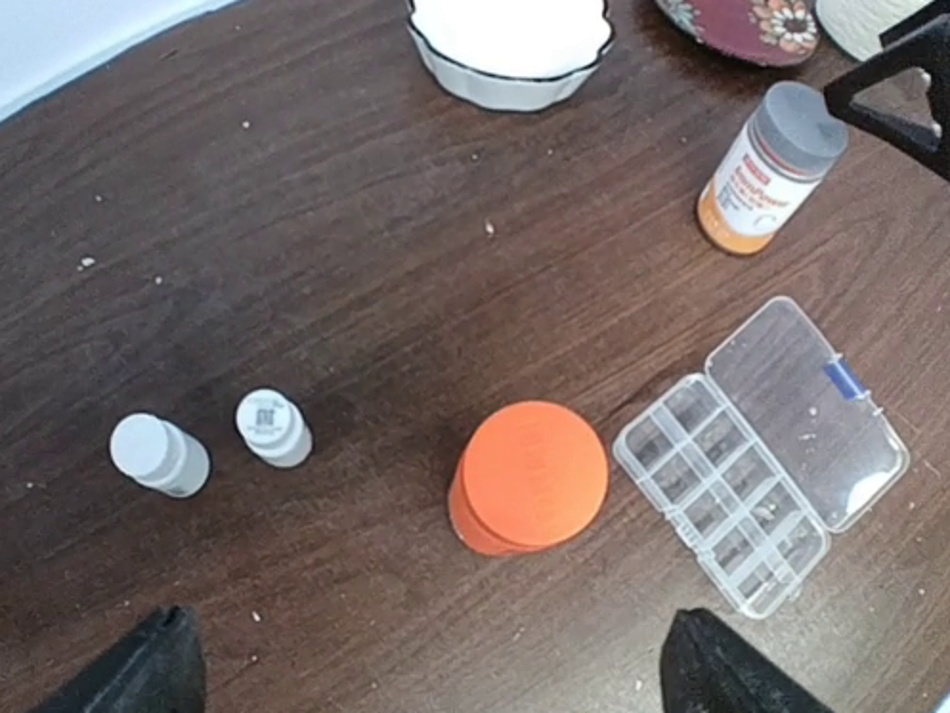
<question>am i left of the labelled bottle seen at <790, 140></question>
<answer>yes</answer>
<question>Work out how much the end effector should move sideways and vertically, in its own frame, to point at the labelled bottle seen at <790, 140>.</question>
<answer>right by 18 centimeters; up by 5 centimeters</answer>
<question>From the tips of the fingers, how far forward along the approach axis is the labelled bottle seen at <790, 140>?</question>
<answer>23 centimeters</answer>
